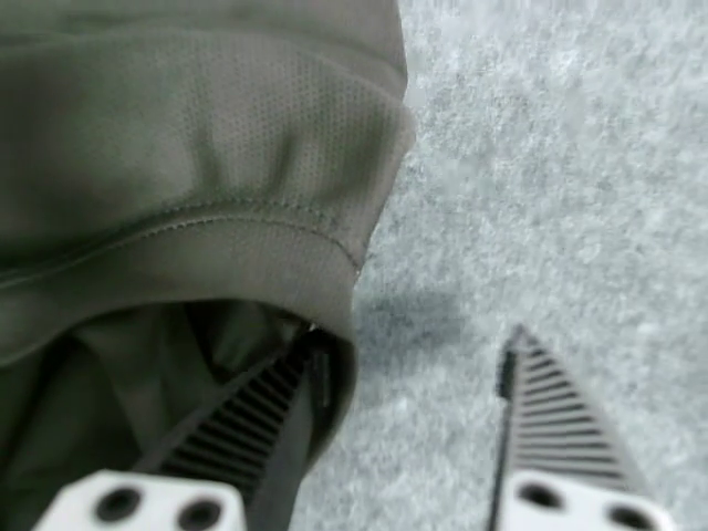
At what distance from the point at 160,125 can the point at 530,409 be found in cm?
9.7

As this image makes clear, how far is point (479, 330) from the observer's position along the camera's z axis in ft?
0.459

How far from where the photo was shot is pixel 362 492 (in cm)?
13.2

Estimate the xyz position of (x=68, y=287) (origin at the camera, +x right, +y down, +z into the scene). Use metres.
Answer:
(-0.064, 0.005, 0.112)

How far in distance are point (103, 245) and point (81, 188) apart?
1.3 cm

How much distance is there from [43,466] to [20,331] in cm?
3.4

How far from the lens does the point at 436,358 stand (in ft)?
0.455

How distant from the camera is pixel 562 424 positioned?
0.090 metres

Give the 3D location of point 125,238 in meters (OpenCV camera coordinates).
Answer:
(-0.051, -0.006, 0.112)

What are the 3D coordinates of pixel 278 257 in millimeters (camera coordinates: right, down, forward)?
(-16, -2, 105)

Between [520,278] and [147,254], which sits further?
[520,278]

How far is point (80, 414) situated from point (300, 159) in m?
0.080

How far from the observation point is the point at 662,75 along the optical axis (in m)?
0.154

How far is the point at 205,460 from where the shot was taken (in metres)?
0.085

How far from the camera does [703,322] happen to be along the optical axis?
0.458 feet

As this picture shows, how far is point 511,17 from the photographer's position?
15.8 cm

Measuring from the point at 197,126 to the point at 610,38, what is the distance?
0.425 ft

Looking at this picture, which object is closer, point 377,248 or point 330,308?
point 330,308

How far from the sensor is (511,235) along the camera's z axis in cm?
14.5

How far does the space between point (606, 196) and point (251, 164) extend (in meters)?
0.103
